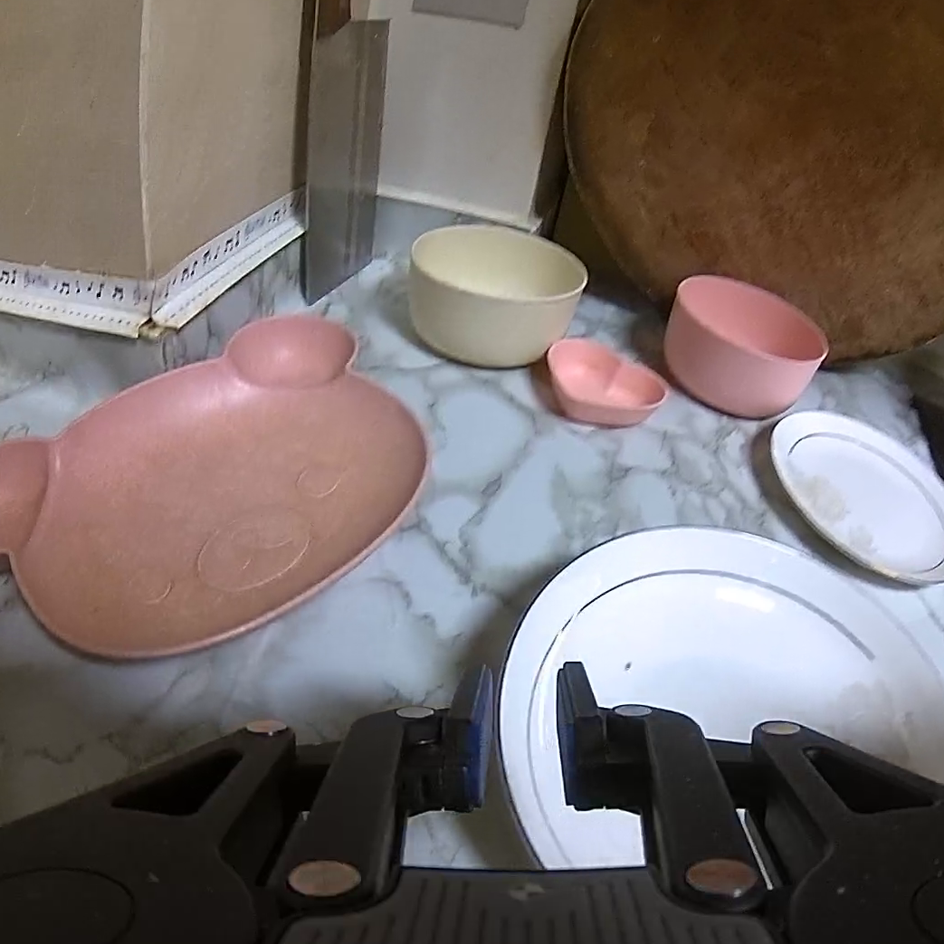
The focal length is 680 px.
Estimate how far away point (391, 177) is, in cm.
46.9
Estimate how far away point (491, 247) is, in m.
0.446
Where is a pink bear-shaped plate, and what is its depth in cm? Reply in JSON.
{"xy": [195, 494], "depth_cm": 29.1}
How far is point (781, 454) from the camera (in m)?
0.399
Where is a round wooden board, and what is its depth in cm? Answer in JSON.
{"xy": [813, 123], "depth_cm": 37.4}
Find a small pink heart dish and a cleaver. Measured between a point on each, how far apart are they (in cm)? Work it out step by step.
Small pink heart dish: pixel (605, 381), depth ≈ 42.6 cm
Cleaver: pixel (345, 168), depth ≈ 40.8 cm
Difference in the image plane ≈ 23.0 cm
Depth difference = 42.6 - 40.8 = 1.8 cm
Total distance = sqrt(difference in the image plane^2 + depth difference^2) = sqrt(23.0^2 + 1.8^2) = 23.1 cm
